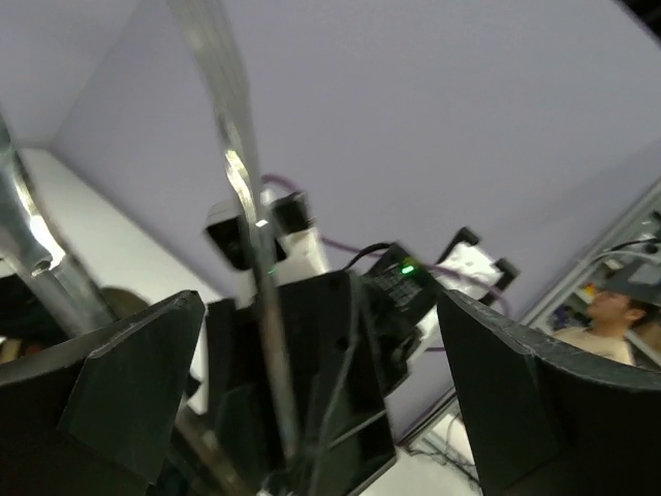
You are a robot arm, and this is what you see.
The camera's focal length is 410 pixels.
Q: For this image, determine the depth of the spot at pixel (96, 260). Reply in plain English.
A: It's 26.8 inches away.
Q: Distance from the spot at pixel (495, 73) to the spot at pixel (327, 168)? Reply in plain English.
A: Best guess: 14.4 inches.
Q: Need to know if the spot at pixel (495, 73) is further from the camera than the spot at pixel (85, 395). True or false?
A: true
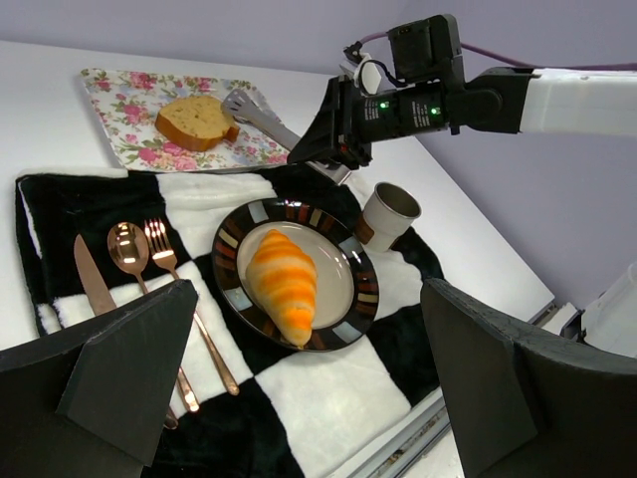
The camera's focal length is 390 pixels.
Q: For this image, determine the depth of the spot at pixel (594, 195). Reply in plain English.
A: It's 28.1 inches away.
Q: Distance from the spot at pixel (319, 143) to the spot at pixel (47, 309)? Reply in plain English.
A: Best guess: 13.2 inches.
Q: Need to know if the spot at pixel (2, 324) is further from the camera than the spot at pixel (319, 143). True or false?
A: false
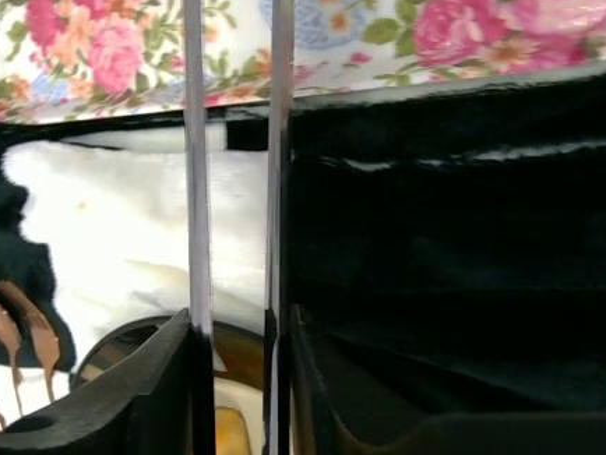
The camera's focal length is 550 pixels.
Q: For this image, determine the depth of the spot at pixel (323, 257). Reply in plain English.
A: It's 7.3 inches away.
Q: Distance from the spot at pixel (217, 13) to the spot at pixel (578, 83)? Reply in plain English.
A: Best guess: 4.9 inches.
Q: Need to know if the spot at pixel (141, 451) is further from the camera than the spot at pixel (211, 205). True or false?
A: false
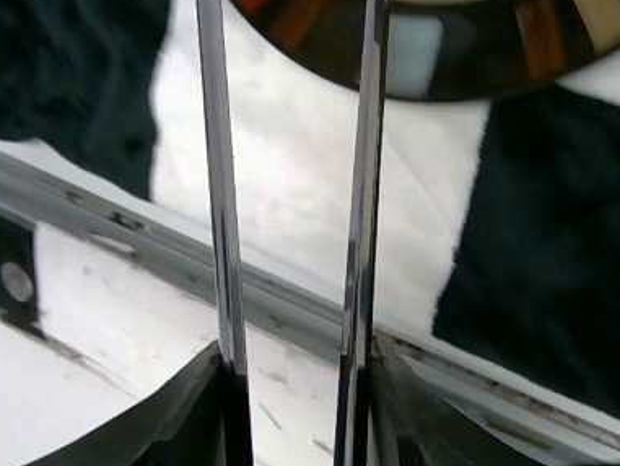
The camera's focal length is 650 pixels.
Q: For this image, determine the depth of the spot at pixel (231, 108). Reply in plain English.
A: It's 11.4 inches away.
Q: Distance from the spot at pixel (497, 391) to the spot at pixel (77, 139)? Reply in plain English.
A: Best guess: 9.7 inches.
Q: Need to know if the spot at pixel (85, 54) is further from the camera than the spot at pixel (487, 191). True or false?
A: true
